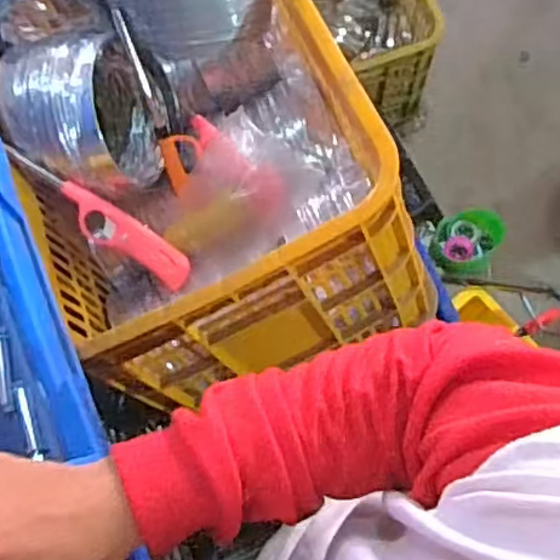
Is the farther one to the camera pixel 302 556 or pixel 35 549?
pixel 302 556

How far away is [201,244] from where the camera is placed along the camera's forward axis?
2.464ft

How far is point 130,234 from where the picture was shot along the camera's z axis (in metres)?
0.74

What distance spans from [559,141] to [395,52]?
1.513 ft

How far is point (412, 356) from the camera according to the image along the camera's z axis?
420 millimetres

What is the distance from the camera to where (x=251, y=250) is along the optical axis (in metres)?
0.74

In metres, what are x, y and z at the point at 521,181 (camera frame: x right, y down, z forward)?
(0.535, -0.219, 1.565)

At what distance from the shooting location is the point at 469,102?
5.569 ft

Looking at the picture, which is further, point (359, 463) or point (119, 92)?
point (119, 92)

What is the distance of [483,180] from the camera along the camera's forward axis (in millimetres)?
1601

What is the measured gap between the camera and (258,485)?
0.41 meters

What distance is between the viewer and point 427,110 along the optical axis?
5.617 feet

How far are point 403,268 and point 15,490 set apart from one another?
449 millimetres

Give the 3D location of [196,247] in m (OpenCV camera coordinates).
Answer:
(-0.086, -0.033, 0.752)

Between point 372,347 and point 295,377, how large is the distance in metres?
0.05

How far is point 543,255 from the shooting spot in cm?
154.8

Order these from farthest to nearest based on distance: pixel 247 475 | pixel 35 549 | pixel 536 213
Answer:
1. pixel 536 213
2. pixel 247 475
3. pixel 35 549

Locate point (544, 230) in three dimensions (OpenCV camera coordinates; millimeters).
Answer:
(585, -109, 1557)

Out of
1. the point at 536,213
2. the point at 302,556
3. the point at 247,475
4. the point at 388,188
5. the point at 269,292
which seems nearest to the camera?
the point at 247,475

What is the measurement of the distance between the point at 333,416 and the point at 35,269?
27.3 centimetres

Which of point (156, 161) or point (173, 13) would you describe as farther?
point (156, 161)

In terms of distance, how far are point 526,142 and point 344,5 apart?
1.658 feet

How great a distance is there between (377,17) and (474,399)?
4.251 feet
